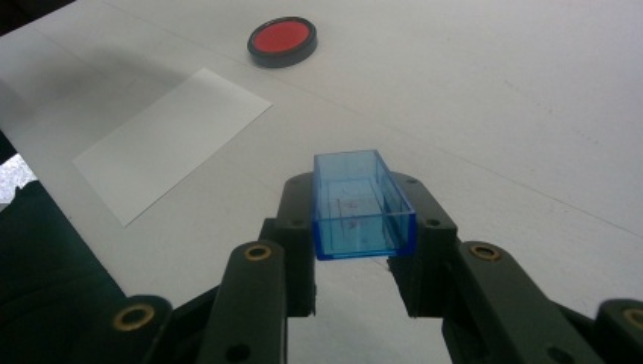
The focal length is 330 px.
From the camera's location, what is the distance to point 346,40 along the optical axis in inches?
12.54

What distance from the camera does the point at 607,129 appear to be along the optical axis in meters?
0.210

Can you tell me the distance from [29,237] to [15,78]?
242 millimetres

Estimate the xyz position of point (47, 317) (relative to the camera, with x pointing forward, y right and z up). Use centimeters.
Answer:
(20.1, -16.8, -8.3)

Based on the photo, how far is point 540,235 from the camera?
178 millimetres

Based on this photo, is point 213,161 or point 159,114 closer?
point 213,161

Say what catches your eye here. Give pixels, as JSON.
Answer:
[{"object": "clear blue rectangular plastic cap", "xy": [361, 205]}]

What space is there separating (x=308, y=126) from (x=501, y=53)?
171mm

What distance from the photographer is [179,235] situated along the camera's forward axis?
0.218m

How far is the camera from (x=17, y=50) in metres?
0.419

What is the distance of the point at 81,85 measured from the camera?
35.0 centimetres

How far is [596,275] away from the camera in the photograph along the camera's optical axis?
0.162 meters

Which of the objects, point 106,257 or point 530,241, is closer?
point 530,241

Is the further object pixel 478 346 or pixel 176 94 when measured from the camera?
pixel 176 94

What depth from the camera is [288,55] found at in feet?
0.988

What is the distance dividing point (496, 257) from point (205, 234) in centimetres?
18.6

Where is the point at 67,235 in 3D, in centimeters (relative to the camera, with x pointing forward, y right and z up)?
(24.5, -19.0, -4.0)

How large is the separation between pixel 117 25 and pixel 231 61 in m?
0.211
